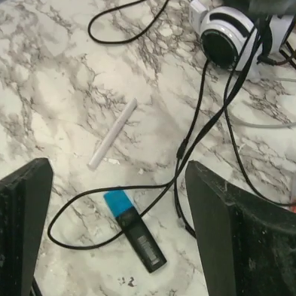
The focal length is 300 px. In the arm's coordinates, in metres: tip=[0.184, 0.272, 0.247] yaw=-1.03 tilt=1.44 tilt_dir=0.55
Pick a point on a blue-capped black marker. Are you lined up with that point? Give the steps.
Blue-capped black marker: at (138, 231)
Where the gripper would land, going straight down: (144, 250)
Gap right in the image ≈ -0.006 m
Gap up in the image ≈ 0.021 m
Image right, in the arm's axes = (cos(yaw), sin(yaw)) = (cos(-1.03), sin(-1.03)) = (0.515, -0.857)
Image up, in the arm's axes = (-sin(yaw), cos(yaw)) = (0.857, 0.515)
Move = gap right × image right + gap up × image up = -0.006 × (0.515, -0.857) + 0.021 × (0.857, 0.515) = (0.015, 0.016) m
New position = tip + move = (0.184, 0.272) + (0.015, 0.016) = (0.199, 0.288) m
Distance to move = √(0.015² + 0.016²) = 0.022 m
Lined up (within 0.02 m)? 0.022 ≥ 0.02, so no
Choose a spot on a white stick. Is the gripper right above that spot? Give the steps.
White stick: at (114, 134)
Where the gripper would land, going straight down: (144, 250)
Gap right in the image ≈ -0.036 m
Gap up in the image ≈ 0.155 m
Image right, in the arm's axes = (cos(yaw), sin(yaw)) = (cos(-1.03), sin(-1.03)) = (0.515, -0.857)
Image up, in the arm's axes = (-sin(yaw), cos(yaw)) = (0.857, 0.515)
Move = gap right × image right + gap up × image up = -0.036 × (0.515, -0.857) + 0.155 × (0.857, 0.515) = (0.114, 0.111) m
New position = tip + move = (0.184, 0.272) + (0.114, 0.111) = (0.298, 0.383) m
Distance to move = √(0.114² + 0.111²) = 0.159 m
Lined up (within 0.02 m)? 0.159 ≥ 0.02, so no
